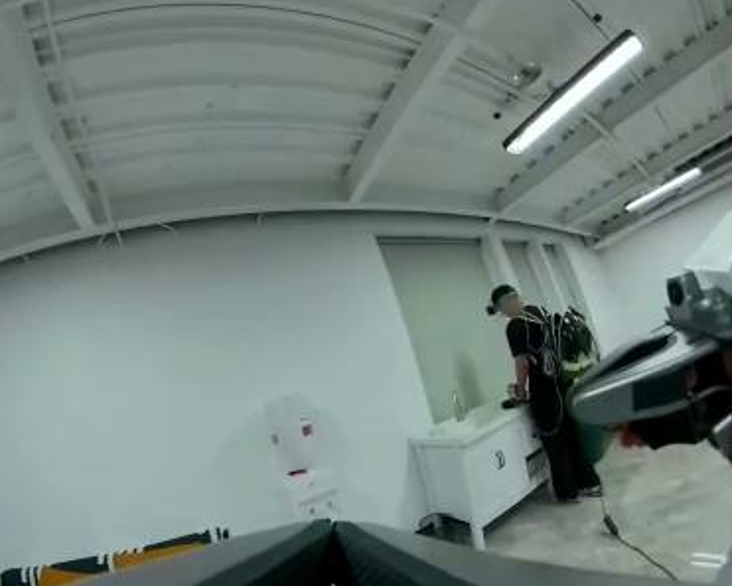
Q: farther from camera: the point at (229, 123) than the point at (549, 478)? (Y/N)
A: N
Q: If I'm looking through this camera, how far away is the point at (103, 415), in metres? No need to be exact. Leave out the unit.
A: 1.3
Q: Quick one: depth of the point at (437, 458), in metres? No need to be exact. Leave out the unit.
A: 1.9
Q: Tell me whether the point at (429, 403) is closer to the camera than the point at (360, 119). (Y/N)
A: N
Q: Report the depth value at the point at (306, 196). [metres] No need to be exact. Leave out the unit.
A: 2.4
